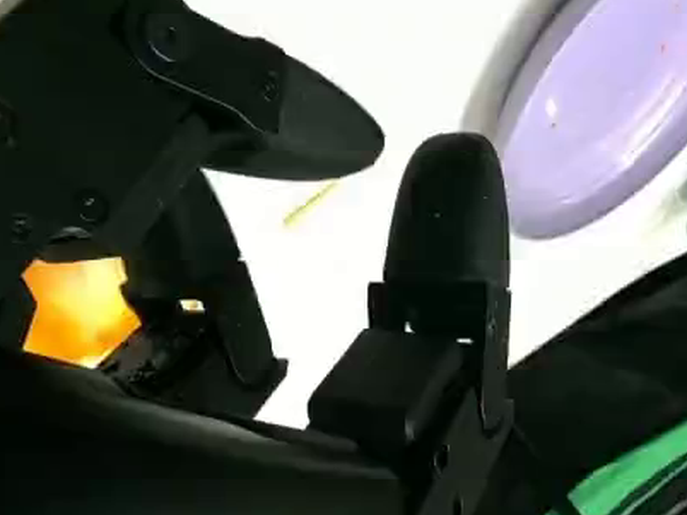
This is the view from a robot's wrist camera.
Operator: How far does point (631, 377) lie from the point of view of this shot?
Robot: 37.1 inches
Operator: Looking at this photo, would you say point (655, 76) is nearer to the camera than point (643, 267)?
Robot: Yes
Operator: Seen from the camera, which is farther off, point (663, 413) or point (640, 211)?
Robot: Point (663, 413)
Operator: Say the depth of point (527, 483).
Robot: 34.2 inches
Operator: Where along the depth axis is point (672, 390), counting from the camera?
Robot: 36.3 inches
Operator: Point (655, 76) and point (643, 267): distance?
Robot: 11.0 inches
